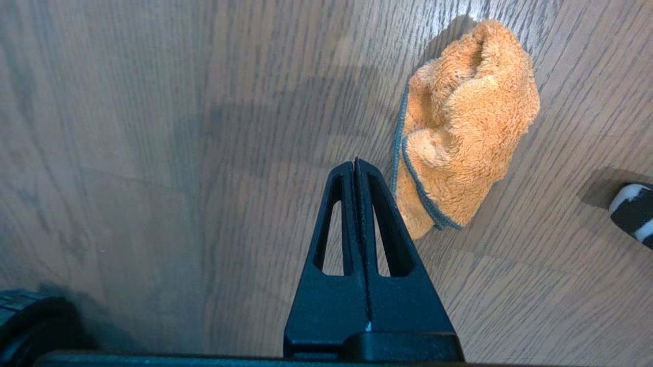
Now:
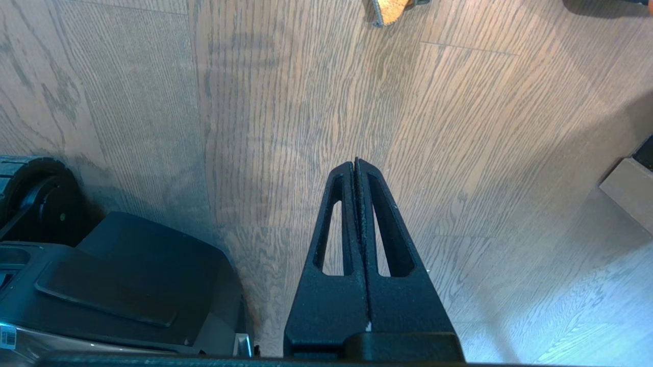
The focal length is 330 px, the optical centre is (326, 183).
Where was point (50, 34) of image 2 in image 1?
[72, 194]
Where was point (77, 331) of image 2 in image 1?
out of view
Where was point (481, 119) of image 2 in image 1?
[525, 325]
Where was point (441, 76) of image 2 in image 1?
[476, 278]
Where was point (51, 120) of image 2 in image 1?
[62, 260]
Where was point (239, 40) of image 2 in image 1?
[250, 220]
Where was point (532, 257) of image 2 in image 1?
out of view
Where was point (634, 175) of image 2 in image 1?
out of view
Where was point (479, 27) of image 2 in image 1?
[526, 238]
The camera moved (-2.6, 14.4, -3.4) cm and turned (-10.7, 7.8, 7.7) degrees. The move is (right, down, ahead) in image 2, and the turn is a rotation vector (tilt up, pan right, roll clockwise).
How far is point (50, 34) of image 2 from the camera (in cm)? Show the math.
In image 1: (72, 194)
Lens distortion: small
Without the rotation = (72, 194) rotated by (10.7, -7.8, -7.7) degrees = (-9, 171)
Parallax in y = 171 - 34 = 137 px
Pixels from centre = 171 - 183 = -12 px
Depth = (focal length × move down - pixels from centre × move ahead) / parallax = (330 × 14.4 - (-12) × (-3.4)) / 137 = (4752 - 40.8) / 137 = 4711.2 / 137 = 34.4 cm
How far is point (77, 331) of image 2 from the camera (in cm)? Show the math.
In image 1: out of view, so can't triangulate
Depth ≈ 27.2 cm
